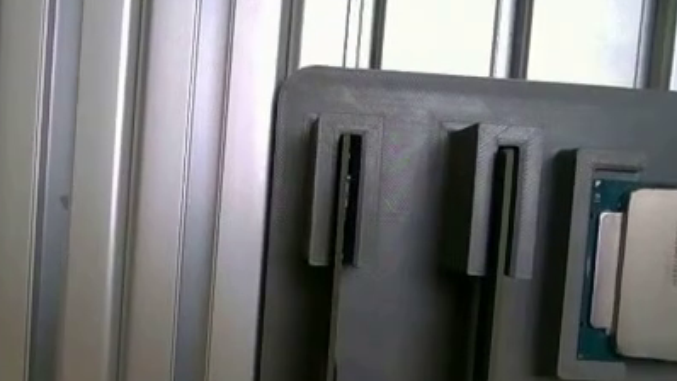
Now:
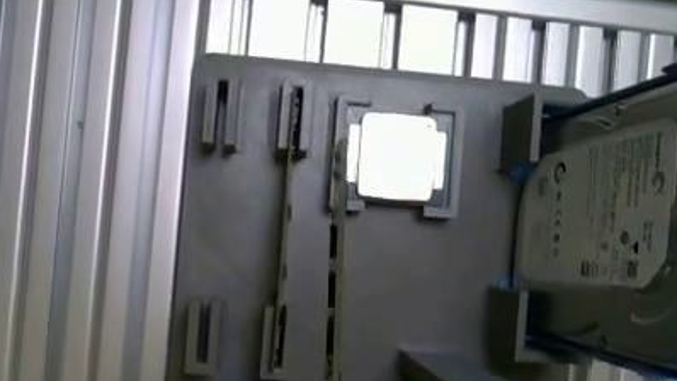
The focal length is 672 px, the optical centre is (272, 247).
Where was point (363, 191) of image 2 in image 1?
[625, 346]
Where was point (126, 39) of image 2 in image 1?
[146, 39]
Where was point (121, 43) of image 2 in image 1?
[136, 46]
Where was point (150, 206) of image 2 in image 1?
[197, 357]
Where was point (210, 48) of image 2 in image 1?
[308, 54]
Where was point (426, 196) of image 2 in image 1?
out of view
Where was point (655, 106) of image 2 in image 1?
out of view
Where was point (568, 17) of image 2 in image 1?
out of view
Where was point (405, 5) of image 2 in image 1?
out of view
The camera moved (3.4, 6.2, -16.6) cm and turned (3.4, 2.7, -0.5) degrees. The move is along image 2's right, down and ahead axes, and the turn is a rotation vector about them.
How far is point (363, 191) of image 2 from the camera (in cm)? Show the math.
Same point in image 1: (625, 346)
Lens distortion: small
Corrected for the turn = (625, 346) rotated by (-3.4, -2.7, 0.5) degrees = (588, 387)
Shift in x = 588 - 363 = 225 px
Pixels from centre = 588 - 272 = 316 px
Depth = (focal length * move right - pixels from centre * move ahead) / shift = (672 * 3.4 - 316 * (-16.6)) / 225 = (2284.8 - (-5245.6)) / 225 = 7530.4 / 225 = 33.5 cm
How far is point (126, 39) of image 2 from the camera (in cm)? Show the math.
Same point in image 1: (146, 39)
Lens distortion: small
Corrected for the turn = (146, 39) rotated by (-3.4, -2.7, 0.5) degrees = (117, 79)
Shift in y = 79 - 39 = 40 px
Pixels from centre = 79 - 247 = -168 px
Depth = (focal length * move down - pixels from centre * move ahead) / shift = (672 * 6.2 - (-168) * (-16.6)) / 40 = (4166.4 - 2788.8) / 40 = 1377.6 / 40 = 34.4 cm
